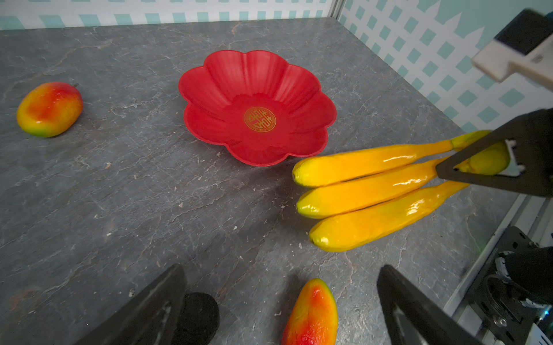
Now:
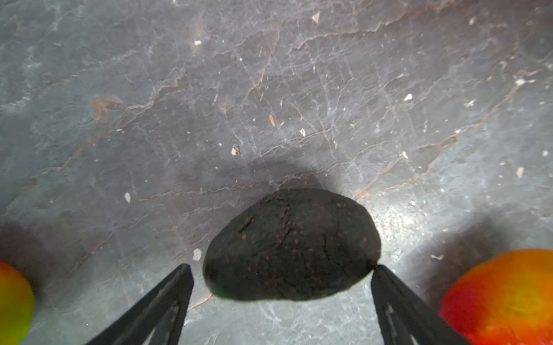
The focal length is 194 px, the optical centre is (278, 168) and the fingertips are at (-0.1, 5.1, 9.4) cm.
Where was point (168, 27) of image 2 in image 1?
[89, 231]
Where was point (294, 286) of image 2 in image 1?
out of view
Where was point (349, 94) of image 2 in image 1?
[204, 235]
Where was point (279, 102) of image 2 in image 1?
[163, 252]
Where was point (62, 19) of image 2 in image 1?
[4, 246]
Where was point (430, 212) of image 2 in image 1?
[264, 285]
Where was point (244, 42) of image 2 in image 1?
[139, 226]
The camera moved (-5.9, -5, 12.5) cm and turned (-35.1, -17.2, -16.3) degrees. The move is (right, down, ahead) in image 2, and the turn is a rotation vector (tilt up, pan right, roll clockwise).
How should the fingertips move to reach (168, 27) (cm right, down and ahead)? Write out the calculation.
Match in image 1: (89, 231)
Lens distortion: small, but non-square pixels can throw off triangulation
Depth by eye ≈ 12.2 cm
Right of the camera ≈ -7.0 cm
Down from the camera ≈ -8.3 cm
Offset = (right, down, depth) − fingertips = (-7.0, -8.3, 12.2) − (-0.1, 5.1, 9.4) = (-6.9, -13.4, 2.8) cm
Between the fingers? no
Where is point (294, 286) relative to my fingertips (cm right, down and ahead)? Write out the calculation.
Match in image 1: out of view, so can't triangulate
Depth by eye ≈ 8.7 cm
Right of the camera ≈ 0.7 cm
Down from the camera ≈ 5.0 cm
Offset = (right, down, depth) − fingertips = (0.7, 5.0, 8.7) − (-0.1, 5.1, 9.4) = (0.8, -0.1, -0.7) cm
Between the fingers? yes
